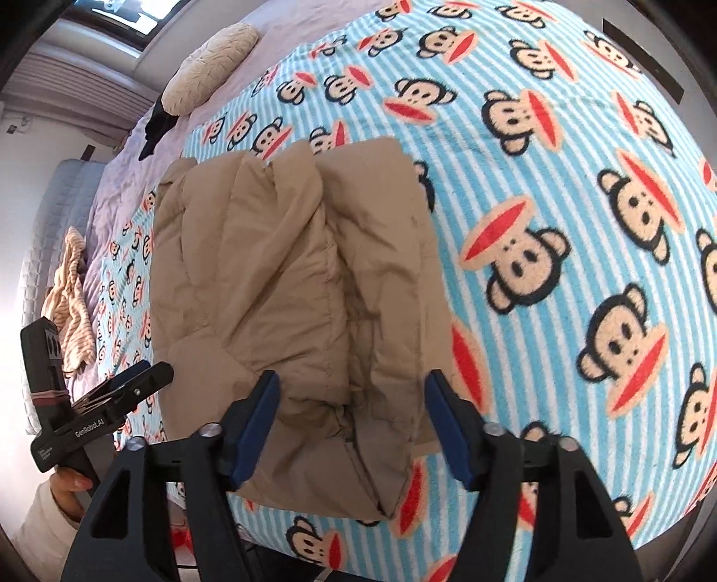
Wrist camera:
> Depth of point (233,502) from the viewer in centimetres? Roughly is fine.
25 cm or so.
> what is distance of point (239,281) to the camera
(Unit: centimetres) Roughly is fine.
I'd say 15 cm.
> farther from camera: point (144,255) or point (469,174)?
It would be point (144,255).
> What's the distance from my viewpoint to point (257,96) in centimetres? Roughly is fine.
It's about 37 cm away.
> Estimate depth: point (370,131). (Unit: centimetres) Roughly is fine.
I'd say 25 cm.
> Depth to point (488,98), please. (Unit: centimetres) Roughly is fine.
18 cm.
